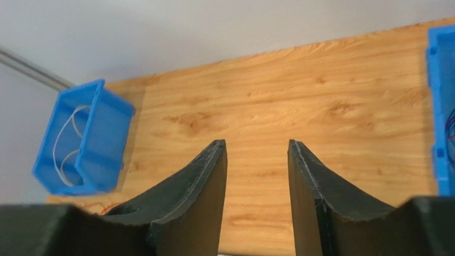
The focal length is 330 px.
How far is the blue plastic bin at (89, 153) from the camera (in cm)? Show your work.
Actual span: about 25.1 cm
Opposite edges: (68, 195), (104, 85)
Apparent span = sqrt((104 - 68)^2 + (195 - 85)^2) = 116 px
Depth = focal length * actual span / apparent span = 330 * 25.1 / 116 = 71.4 cm
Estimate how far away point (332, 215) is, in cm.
6.4
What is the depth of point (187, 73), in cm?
78.1
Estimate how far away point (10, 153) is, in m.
0.814
